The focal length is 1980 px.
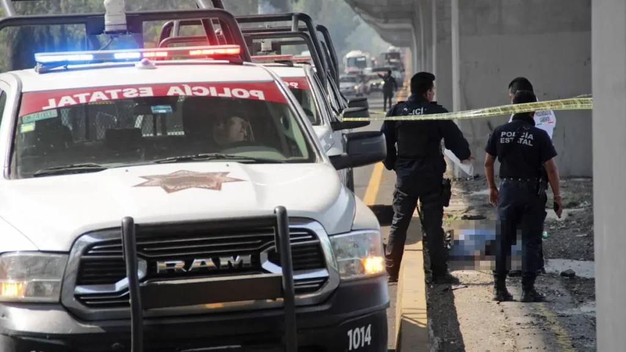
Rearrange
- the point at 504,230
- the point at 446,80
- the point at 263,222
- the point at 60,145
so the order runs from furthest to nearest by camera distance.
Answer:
the point at 446,80
the point at 504,230
the point at 60,145
the point at 263,222

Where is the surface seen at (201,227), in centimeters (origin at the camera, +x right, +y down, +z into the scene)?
(-45, 21, 798)

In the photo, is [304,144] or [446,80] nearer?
[304,144]

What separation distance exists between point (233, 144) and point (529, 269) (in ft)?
15.5

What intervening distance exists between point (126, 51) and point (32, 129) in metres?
2.30

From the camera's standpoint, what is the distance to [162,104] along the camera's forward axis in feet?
35.3

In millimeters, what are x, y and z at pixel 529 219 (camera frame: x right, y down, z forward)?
(1624, 328, 14875)

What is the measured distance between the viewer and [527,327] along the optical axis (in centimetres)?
1377

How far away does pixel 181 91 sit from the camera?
10.9m

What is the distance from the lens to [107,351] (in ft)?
25.6

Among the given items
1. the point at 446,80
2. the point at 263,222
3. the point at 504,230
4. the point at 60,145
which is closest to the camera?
the point at 263,222

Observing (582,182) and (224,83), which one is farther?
(582,182)

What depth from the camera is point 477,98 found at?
32.4m

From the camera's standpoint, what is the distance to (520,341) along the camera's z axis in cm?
1305

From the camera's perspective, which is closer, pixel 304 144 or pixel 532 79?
pixel 304 144

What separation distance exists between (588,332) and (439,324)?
4.42 feet

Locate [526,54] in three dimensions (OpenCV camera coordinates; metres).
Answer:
(3.41, -1.94, 31.80)

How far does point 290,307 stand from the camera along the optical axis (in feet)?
25.9

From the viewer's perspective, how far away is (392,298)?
1552 centimetres

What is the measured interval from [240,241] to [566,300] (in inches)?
296

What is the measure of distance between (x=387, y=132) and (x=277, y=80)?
4.91 meters

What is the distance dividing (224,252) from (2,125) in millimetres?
2516

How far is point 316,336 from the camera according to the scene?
324 inches
